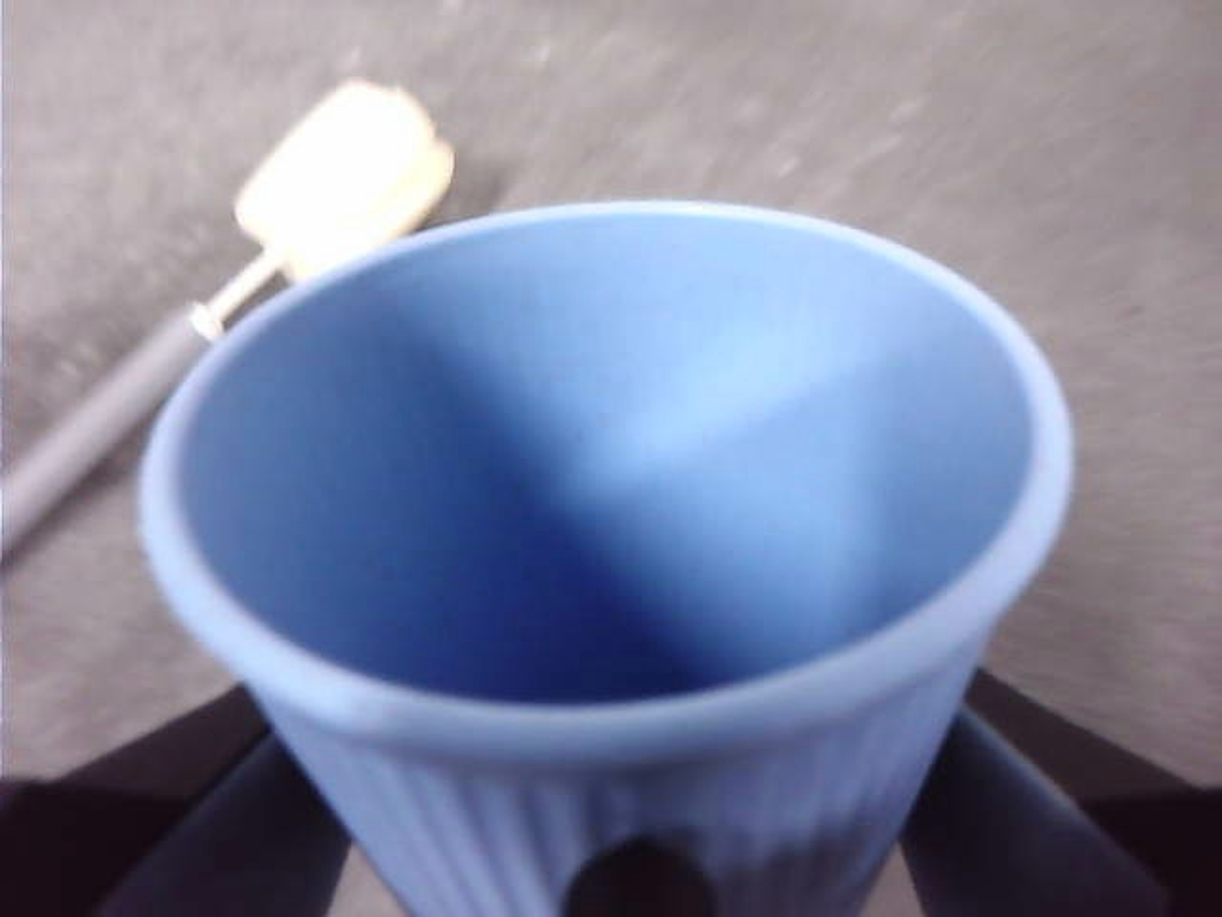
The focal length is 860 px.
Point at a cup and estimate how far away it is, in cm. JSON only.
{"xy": [600, 530], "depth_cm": 13.1}
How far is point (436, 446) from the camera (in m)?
0.11
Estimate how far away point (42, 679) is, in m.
0.26
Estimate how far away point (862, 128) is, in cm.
37.5
